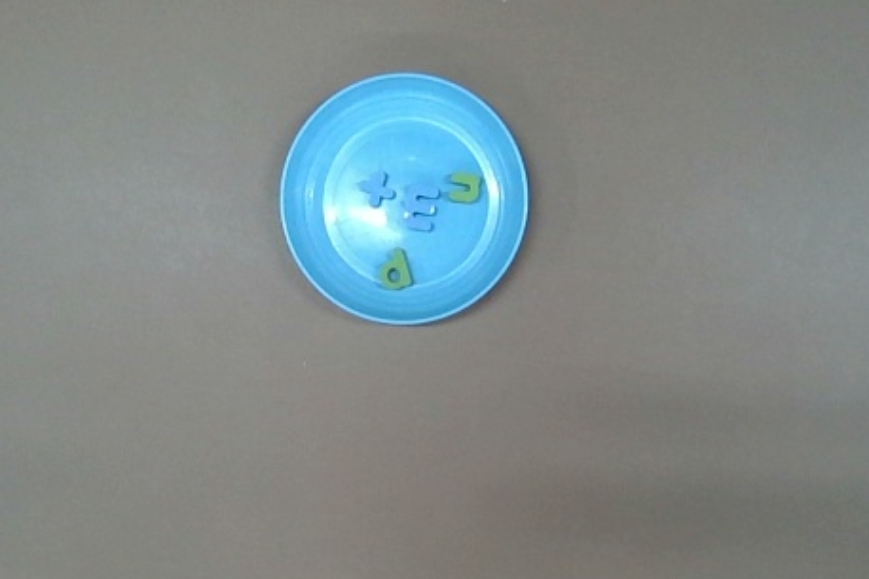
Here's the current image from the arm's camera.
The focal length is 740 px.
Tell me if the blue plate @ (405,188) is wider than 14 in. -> Nope.
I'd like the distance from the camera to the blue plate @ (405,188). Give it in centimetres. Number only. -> 60.8
